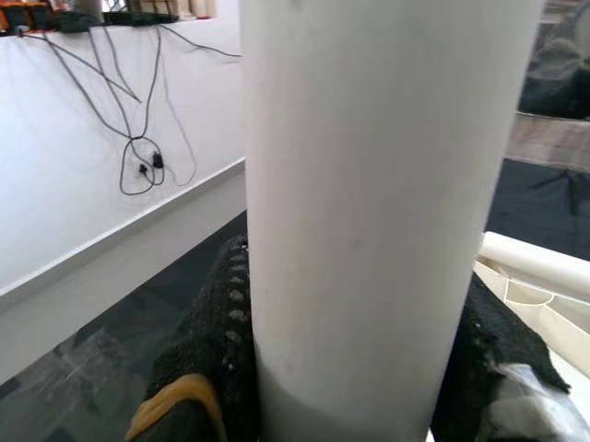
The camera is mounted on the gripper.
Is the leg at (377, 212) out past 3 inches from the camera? No
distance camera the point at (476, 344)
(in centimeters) ~6.1 centimeters
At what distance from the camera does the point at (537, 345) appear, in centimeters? ~6.0 centimeters
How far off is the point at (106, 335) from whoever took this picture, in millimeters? ~340 millimeters
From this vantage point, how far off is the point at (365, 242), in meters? ~0.054 meters
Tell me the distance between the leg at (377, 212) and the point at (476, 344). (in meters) ~0.029 meters
